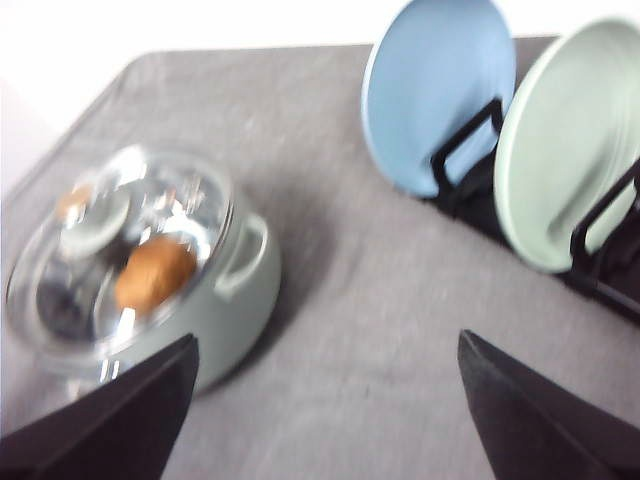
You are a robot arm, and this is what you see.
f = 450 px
> Which is closest to the camera between the point at x=555, y=212 and the point at x=269, y=332?
point at x=555, y=212
> What is the depth value of the point at x=487, y=104? In cm, please. Round it. Number only.
47
> Quick one: depth of the point at x=243, y=116? In cm, please. Round it. Number only.
74
> Tell me how far into the scene the point at x=133, y=328 sits, measured from the camera. In cm, please. Round it. Number only.
37
> What depth would a depth sensor at the camera report for the point at x=524, y=128? In cm, please. Round it. Number only.
34
> How far off is the point at x=625, y=160 from whoever took this picture? In cm, please. Round it. Number only.
41
